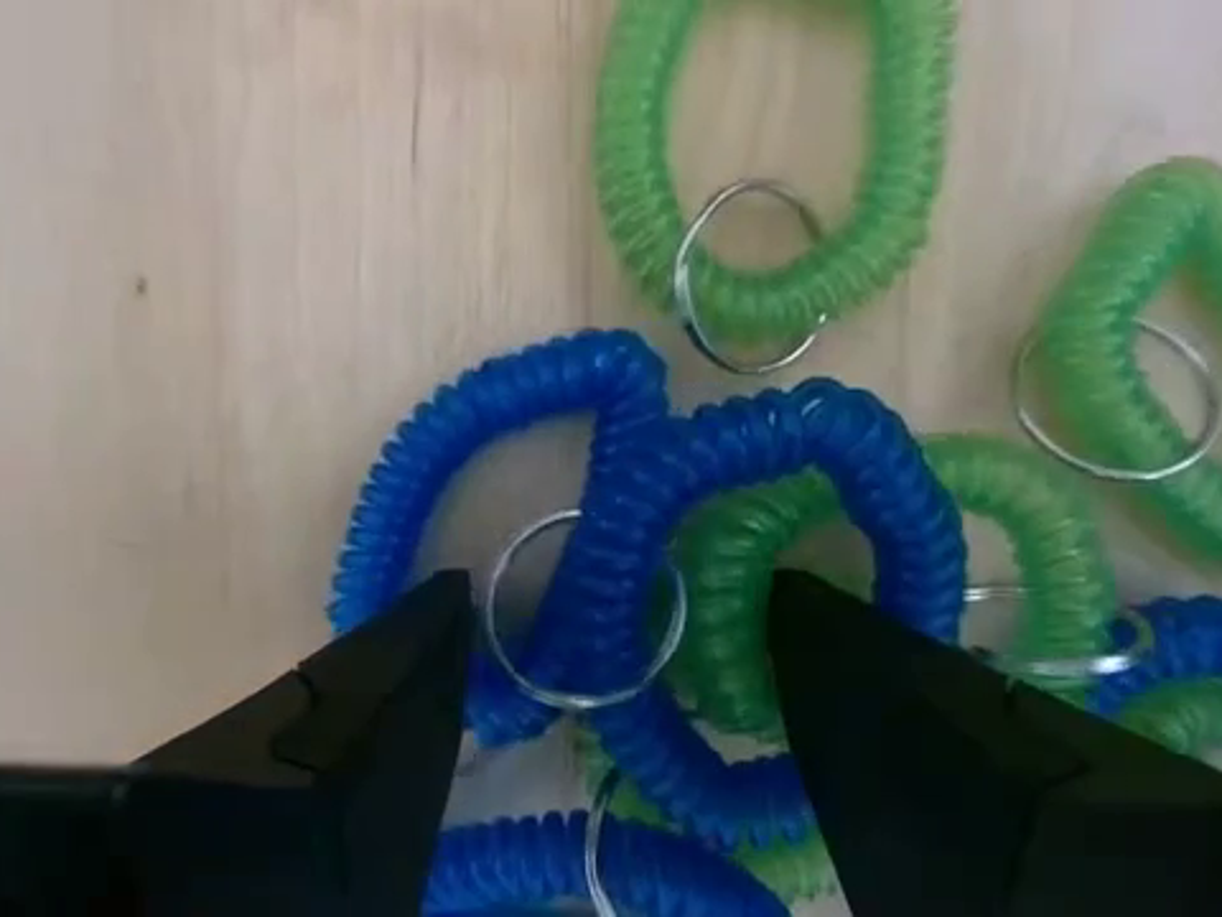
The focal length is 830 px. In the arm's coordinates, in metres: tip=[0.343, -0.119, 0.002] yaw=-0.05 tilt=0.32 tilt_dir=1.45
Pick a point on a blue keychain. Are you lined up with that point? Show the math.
Blue keychain: pixel (714, 449)
Spot straight below the gripper: (597, 610)
Offset right in the image ≈ 0.012 m
Offset up in the image ≈ 0.022 m
Image right, in the arm's axes = (cos(yaw), sin(yaw)) = (cos(-0.05), sin(-0.05)) = (0.999, -0.050)
Image up, in the arm's axes = (-sin(yaw), cos(yaw)) = (0.050, 0.999)
Move = offset right × image right + offset up × image up = 0.012 × (0.999, -0.050) + 0.022 × (0.050, 0.999) = (0.013, 0.021) m
Goal = tip + move = (0.343, -0.119) + (0.013, 0.021) = (0.356, -0.098) m
Length of the move = √(0.013² + 0.021²) = 0.025 m
Lined up (within 0.02 m)? 0.025 ≥ 0.02, so no
